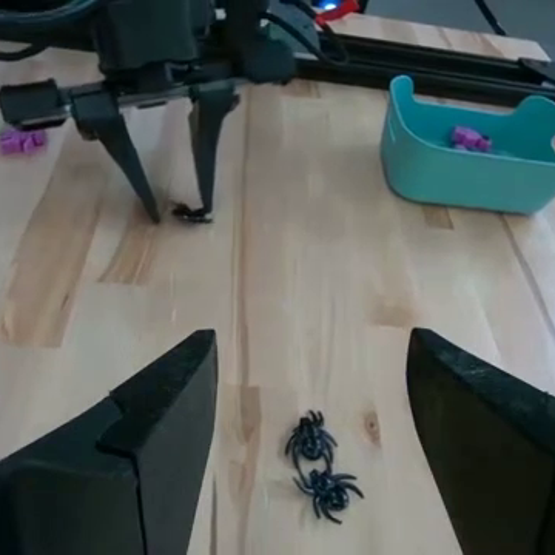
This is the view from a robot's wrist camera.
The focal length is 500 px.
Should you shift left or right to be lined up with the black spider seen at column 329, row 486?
The black spider seen at column 329, row 486? right.
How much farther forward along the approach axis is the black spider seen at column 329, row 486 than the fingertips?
The black spider seen at column 329, row 486: 3.8 inches.
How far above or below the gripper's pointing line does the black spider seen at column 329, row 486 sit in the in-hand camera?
Target offset 5.0 inches down.
